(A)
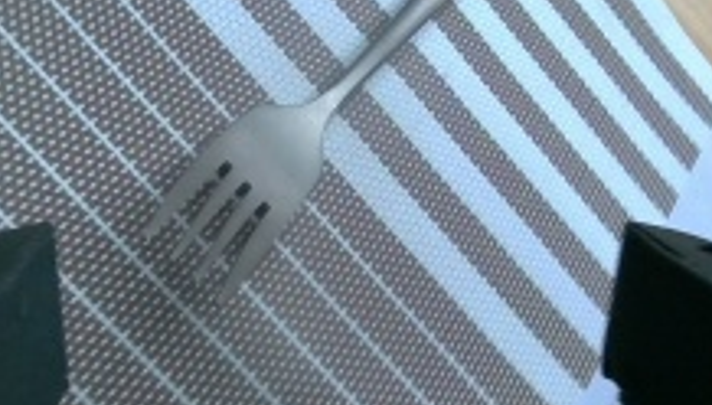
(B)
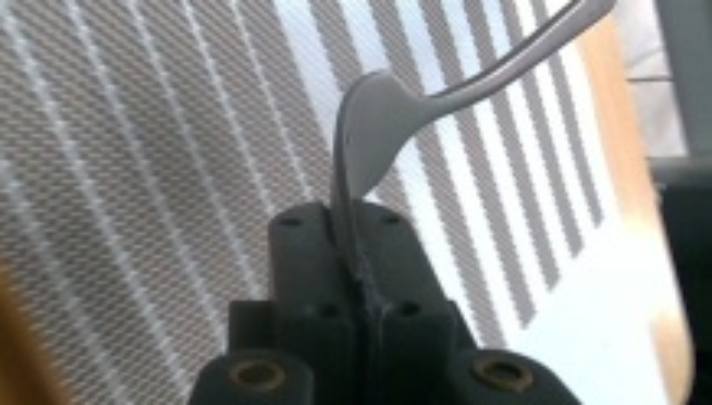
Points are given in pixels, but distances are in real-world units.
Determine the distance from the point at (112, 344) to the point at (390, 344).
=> 66 millimeters
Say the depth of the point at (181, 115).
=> 137 millimeters
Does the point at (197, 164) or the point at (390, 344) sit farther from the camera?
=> the point at (197, 164)
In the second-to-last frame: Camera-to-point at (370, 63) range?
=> 171 millimeters
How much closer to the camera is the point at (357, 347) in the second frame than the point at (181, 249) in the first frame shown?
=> 56 millimeters
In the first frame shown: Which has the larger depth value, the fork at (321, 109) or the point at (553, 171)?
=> the point at (553, 171)
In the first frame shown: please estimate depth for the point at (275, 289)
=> 147 millimeters
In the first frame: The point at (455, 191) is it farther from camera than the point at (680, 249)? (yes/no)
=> yes
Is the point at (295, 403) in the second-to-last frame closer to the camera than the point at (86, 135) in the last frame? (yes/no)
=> no
